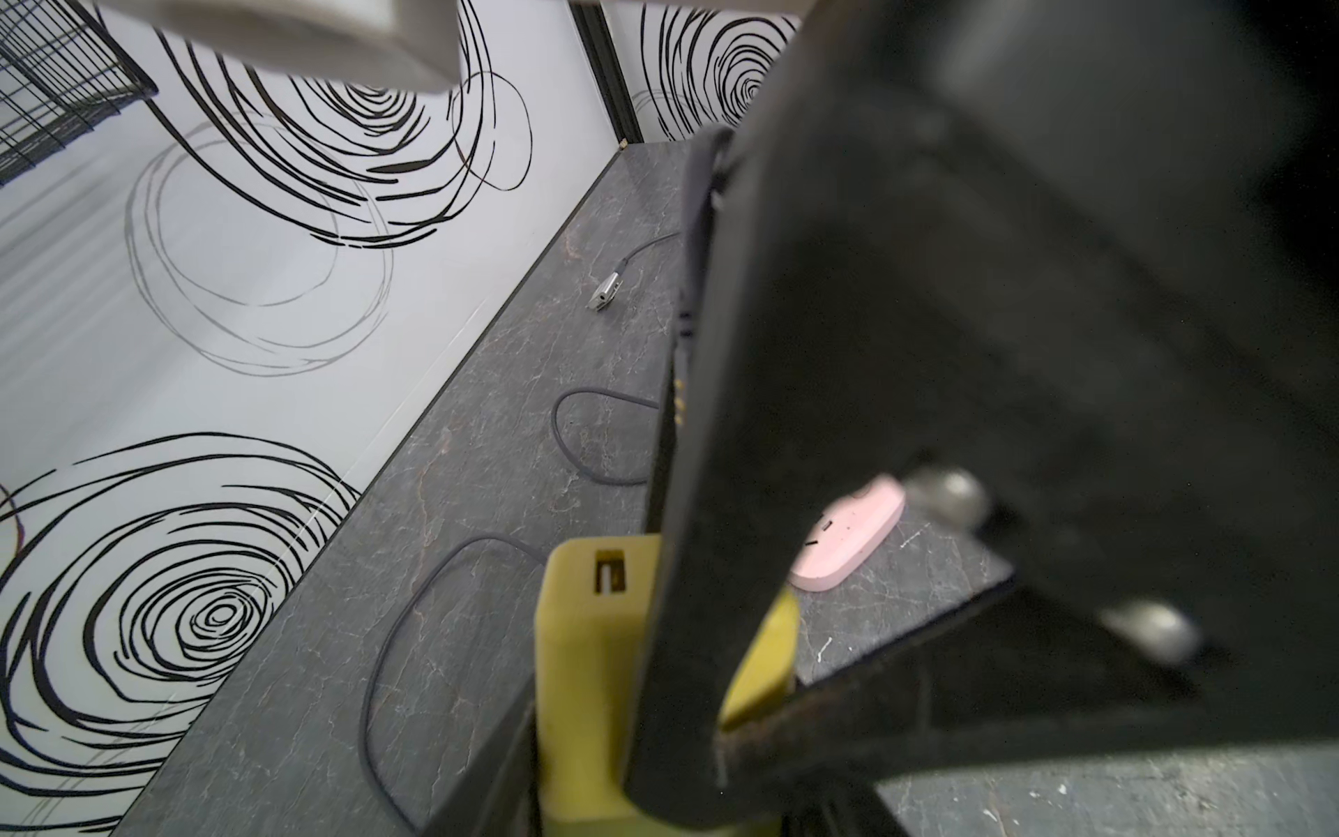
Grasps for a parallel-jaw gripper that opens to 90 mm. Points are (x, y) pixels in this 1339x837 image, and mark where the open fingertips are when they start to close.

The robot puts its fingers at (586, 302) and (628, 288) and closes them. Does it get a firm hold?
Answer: Yes

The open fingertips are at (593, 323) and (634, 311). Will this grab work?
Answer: No

